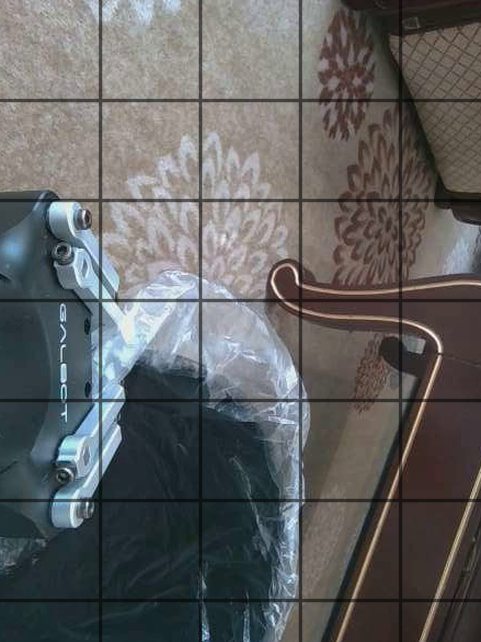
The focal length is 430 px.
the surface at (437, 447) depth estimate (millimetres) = 572
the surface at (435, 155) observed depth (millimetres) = 1118
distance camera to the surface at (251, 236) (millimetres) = 714
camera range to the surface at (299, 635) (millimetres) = 1485
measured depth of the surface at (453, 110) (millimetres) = 915
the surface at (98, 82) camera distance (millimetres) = 449
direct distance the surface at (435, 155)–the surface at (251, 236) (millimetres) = 690
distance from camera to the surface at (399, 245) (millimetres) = 1235
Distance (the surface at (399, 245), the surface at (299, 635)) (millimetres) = 1355
